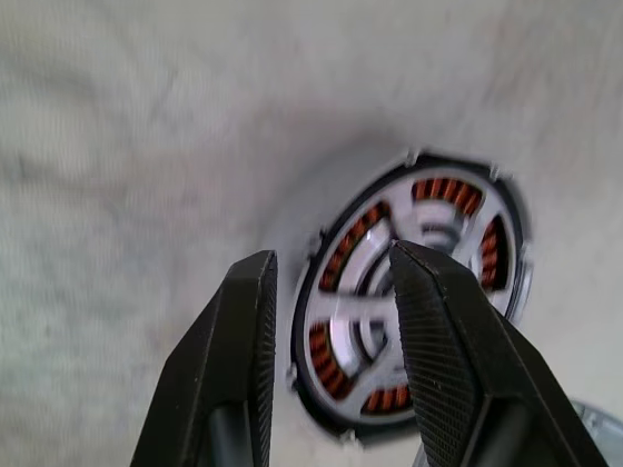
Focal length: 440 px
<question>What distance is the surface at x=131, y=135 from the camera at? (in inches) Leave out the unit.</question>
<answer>4.2</answer>
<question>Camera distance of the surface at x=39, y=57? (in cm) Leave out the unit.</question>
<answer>9.4</answer>
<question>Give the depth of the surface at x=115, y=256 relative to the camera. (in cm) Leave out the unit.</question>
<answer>11.3</answer>
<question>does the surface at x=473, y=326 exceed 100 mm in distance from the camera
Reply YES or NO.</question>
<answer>NO</answer>
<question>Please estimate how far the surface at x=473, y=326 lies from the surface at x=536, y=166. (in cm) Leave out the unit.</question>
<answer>14.6</answer>
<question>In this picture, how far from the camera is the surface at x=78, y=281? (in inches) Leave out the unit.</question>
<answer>4.3</answer>
